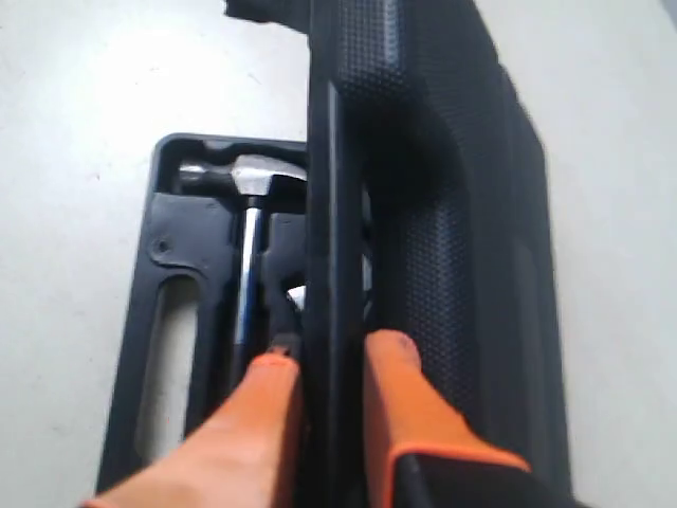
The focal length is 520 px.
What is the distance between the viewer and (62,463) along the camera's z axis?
28.8cm

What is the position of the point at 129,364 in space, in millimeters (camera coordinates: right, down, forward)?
(-109, 70, 277)

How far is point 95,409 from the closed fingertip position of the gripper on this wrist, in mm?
235

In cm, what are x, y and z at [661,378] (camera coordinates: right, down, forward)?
(20.3, 9.2, 33.0)

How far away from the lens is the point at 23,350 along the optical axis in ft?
1.002

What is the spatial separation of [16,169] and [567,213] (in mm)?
367

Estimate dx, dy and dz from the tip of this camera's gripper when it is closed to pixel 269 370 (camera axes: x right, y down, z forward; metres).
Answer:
(-0.012, -0.006, -0.025)

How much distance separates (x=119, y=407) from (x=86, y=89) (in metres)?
0.219

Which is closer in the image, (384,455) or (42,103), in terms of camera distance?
(384,455)

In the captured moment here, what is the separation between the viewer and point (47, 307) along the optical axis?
314 mm

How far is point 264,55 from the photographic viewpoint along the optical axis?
38.3 cm

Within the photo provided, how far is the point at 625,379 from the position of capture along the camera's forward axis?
328 mm

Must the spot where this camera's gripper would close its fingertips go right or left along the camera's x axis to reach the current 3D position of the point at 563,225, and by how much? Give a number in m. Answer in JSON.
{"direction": "right", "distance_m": 0.155}

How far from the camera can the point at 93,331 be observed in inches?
12.28

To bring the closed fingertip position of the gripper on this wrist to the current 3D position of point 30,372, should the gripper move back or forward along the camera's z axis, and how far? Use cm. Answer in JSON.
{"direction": "forward", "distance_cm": 18.2}

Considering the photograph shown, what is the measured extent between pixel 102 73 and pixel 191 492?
1.210 feet

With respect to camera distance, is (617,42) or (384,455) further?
(617,42)

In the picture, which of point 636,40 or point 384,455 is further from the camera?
point 636,40

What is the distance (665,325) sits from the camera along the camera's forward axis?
34.2 centimetres

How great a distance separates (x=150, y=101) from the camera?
0.364 meters

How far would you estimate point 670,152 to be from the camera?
15.15 inches

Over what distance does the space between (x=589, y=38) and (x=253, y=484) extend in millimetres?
446

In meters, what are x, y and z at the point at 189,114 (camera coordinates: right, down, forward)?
(-0.102, -0.081, 0.362)

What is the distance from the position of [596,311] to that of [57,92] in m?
0.388

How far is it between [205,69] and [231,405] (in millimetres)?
334
